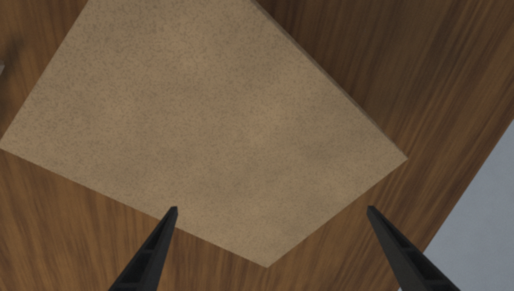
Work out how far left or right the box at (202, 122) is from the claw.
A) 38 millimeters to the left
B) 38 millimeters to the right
A) 38 millimeters to the left
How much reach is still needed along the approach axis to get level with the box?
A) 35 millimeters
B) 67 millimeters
B) 67 millimeters
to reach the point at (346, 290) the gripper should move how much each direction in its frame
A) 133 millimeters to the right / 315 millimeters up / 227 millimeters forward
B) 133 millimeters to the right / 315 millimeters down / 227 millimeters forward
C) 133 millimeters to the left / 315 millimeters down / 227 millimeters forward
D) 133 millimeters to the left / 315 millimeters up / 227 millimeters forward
B) 133 millimeters to the right / 315 millimeters down / 227 millimeters forward
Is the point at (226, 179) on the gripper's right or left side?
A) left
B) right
A) left
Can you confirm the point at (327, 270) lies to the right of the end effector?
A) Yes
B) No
A) Yes
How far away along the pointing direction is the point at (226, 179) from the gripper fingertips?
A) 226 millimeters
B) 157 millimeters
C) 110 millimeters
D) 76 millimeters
D) 76 millimeters
